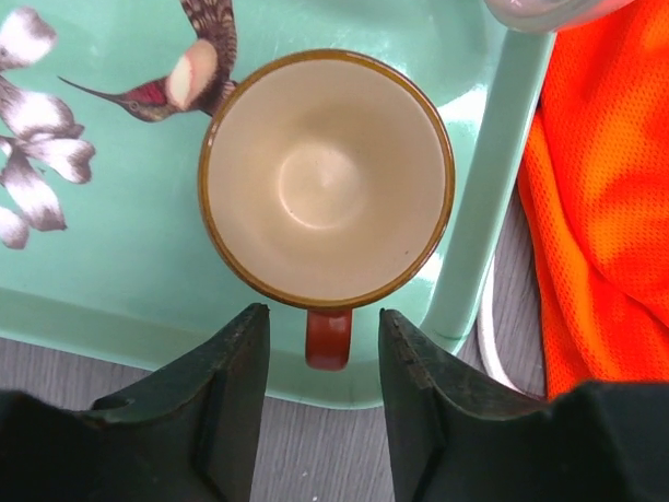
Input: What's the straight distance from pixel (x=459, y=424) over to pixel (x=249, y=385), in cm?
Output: 6.4 cm
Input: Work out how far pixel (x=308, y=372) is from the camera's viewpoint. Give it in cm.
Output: 17.6 cm
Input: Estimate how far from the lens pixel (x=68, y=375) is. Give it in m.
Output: 0.180 m
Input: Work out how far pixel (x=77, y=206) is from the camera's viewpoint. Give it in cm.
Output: 16.9 cm
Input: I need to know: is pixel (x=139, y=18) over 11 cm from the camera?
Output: yes
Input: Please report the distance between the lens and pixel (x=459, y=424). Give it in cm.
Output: 5.5 cm
